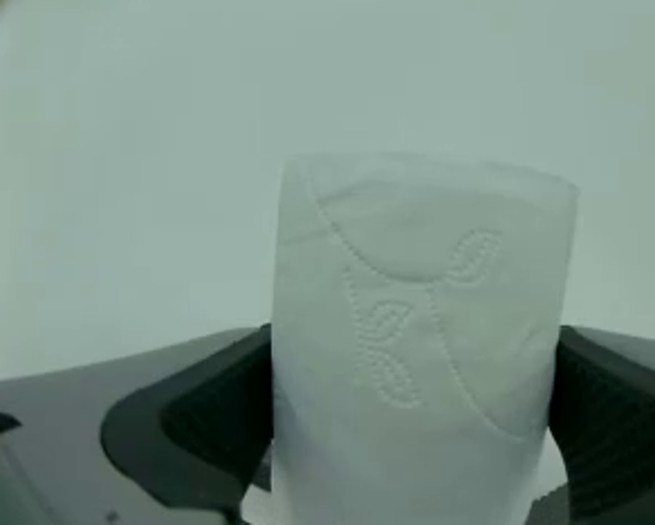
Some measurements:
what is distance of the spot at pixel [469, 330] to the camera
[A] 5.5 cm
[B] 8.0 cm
[B]

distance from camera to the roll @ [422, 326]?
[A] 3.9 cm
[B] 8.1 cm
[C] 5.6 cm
[B]

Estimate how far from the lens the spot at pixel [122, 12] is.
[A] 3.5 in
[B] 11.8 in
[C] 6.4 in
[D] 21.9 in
[D]

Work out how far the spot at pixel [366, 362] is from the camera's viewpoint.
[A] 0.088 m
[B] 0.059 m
[A]

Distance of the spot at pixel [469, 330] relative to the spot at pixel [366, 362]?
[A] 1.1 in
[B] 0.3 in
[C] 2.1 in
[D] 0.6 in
[A]

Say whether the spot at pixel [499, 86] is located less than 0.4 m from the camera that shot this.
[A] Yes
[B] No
[A]

